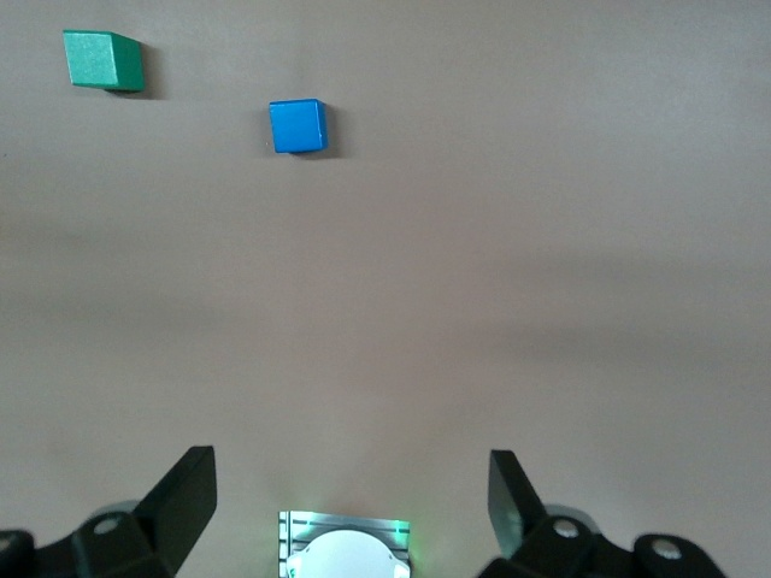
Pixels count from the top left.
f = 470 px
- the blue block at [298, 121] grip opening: 0.056 metres.
